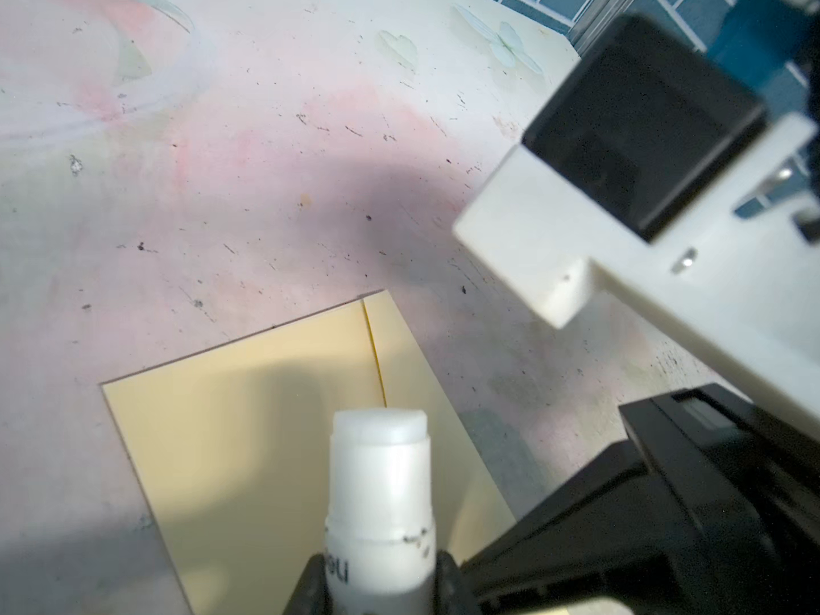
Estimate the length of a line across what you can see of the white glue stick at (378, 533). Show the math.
Actual size: about 2.2 cm
Endpoints: (325, 533), (434, 533)
Size in the image = 434 - 325 = 109 px
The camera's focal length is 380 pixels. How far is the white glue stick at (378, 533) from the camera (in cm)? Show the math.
Distance = focal length * actual size / size in the image = 380 * 2.2 / 109 = 7.7 cm
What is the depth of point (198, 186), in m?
0.154
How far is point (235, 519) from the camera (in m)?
0.110
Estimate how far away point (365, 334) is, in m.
0.158
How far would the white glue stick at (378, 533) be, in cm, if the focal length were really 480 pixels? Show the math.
Distance = focal length * actual size / size in the image = 480 * 2.2 / 109 = 9.7 cm
